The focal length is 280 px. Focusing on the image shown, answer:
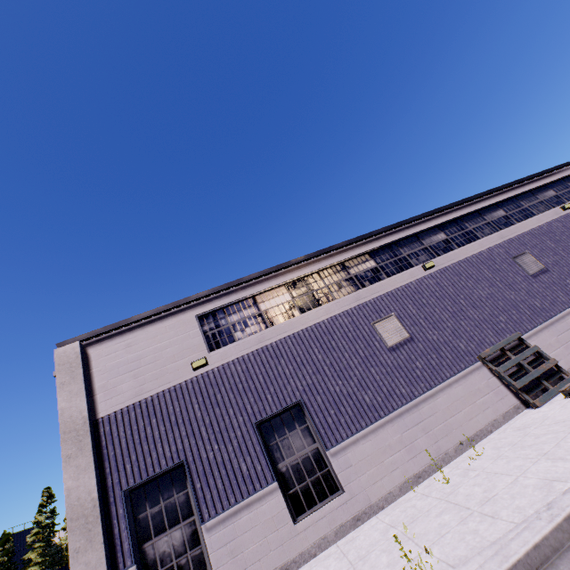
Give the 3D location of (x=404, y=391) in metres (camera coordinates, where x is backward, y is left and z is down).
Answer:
(-8.84, -3.72, 3.30)

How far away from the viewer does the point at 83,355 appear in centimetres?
881

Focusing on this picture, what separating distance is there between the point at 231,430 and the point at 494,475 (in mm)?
6156

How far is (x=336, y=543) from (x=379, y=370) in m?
4.53

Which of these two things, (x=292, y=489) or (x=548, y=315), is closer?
(x=292, y=489)

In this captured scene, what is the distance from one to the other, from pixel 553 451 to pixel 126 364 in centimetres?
1054

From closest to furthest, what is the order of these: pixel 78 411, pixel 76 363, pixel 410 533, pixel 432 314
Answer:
1. pixel 410 533
2. pixel 78 411
3. pixel 76 363
4. pixel 432 314

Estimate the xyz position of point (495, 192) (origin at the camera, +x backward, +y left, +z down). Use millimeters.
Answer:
(-14453, -10682, -4675)

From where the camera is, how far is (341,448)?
25.9 ft

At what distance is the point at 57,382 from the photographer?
820 centimetres

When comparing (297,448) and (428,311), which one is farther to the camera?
(428,311)

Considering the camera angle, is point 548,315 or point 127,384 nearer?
point 127,384

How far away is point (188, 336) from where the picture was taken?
370 inches

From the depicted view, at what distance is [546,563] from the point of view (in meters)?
3.35

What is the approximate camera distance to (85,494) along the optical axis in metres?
6.88

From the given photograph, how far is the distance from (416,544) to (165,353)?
7.69 meters

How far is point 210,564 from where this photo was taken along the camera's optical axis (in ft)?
21.5

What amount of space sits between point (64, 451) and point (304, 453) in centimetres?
624

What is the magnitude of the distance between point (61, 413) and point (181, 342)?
3528 mm

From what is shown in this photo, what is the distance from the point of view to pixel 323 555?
652 centimetres

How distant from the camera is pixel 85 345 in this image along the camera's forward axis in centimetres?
903

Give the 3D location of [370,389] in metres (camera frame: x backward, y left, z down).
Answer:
(-8.81, -2.63, 3.24)

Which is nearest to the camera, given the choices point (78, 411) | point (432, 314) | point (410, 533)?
point (410, 533)
